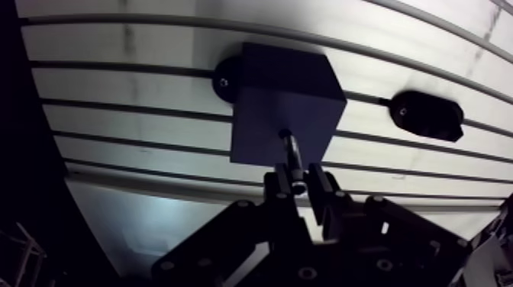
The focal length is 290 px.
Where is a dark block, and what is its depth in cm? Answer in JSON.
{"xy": [291, 98], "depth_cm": 19.4}
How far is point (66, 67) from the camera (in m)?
0.25
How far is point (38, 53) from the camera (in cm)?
23.3
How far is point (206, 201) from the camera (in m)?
0.38
